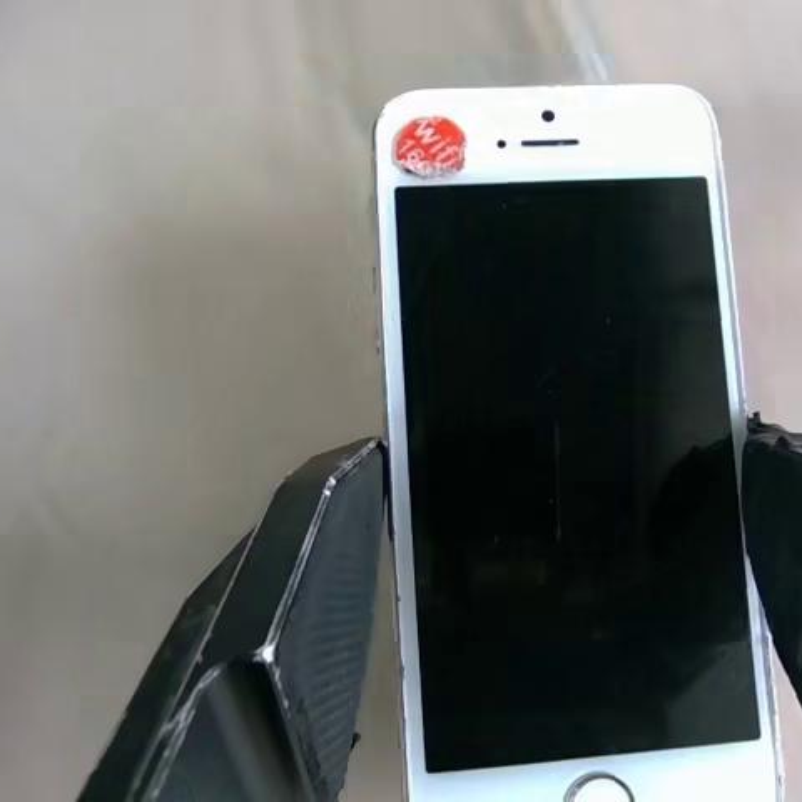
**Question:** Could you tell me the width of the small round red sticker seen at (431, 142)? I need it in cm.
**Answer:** 1.1 cm

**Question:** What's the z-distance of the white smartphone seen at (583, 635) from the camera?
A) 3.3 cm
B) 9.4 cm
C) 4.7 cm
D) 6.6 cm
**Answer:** B)

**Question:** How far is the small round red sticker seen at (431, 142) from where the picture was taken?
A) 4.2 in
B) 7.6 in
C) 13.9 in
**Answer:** A)

